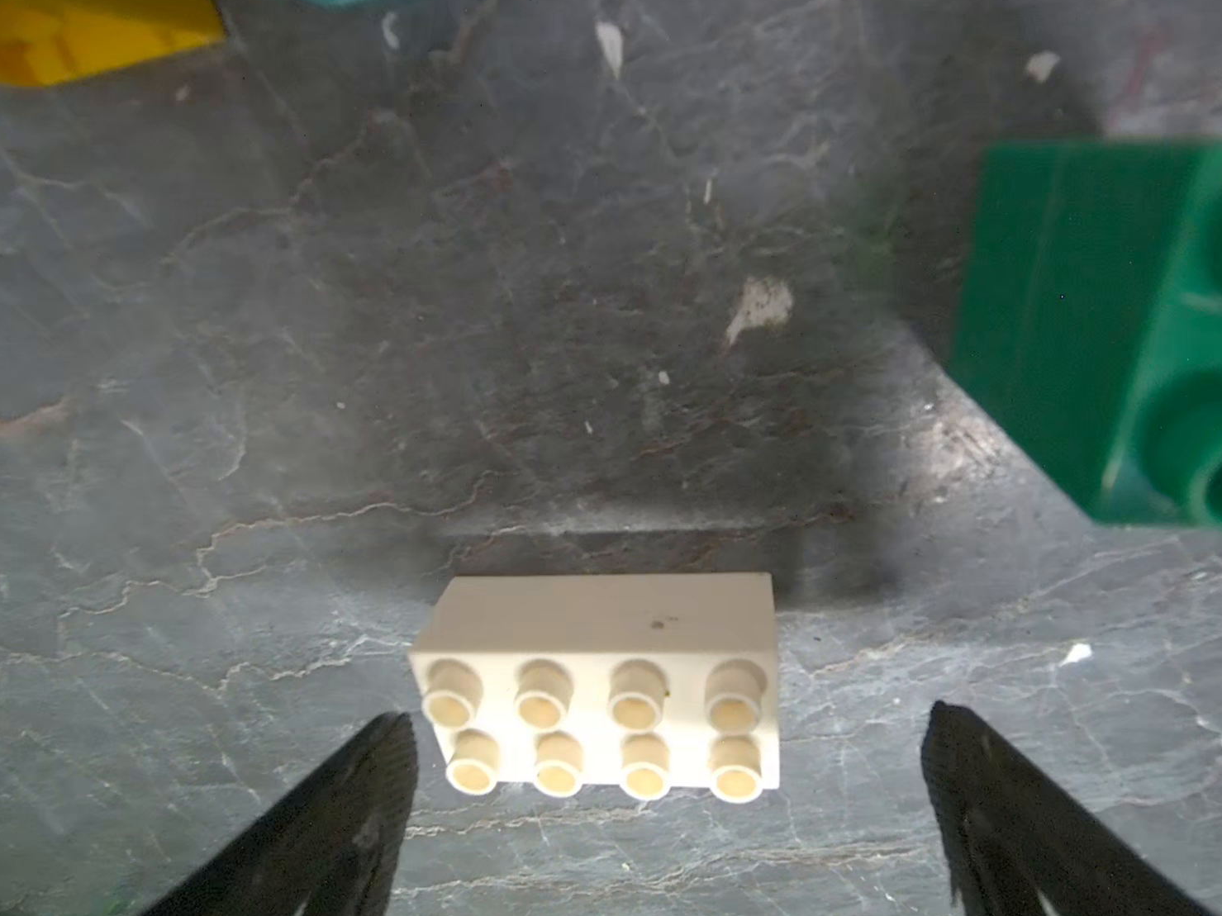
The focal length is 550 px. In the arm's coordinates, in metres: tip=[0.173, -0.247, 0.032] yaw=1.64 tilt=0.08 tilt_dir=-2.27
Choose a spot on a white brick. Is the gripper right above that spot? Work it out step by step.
White brick: at (594, 691)
Where the gripper would land: (671, 741)
Offset right in the image ~ -0.012 m
Offset up in the image ~ 0.010 m
Image right, in the arm's axes = (cos(yaw), sin(yaw)) = (cos(1.64), sin(1.64)) = (-0.069, 0.998)
Image up, in the arm's axes = (-sin(yaw), cos(yaw)) = (-0.998, -0.069)
Move = offset right * image right + offset up * image up = -0.012 * (-0.069, 0.998) + 0.010 * (-0.998, -0.069) = (-0.009, -0.013) m
Goal = tip + move = (0.173, -0.247) + (-0.009, -0.013) = (0.164, -0.260) m
Distance to move = sqrt((-0.009)**2 + (-0.013)**2) = 0.016 m
Lined up (within 0.02 m)? 0.016 < 0.02, so yes
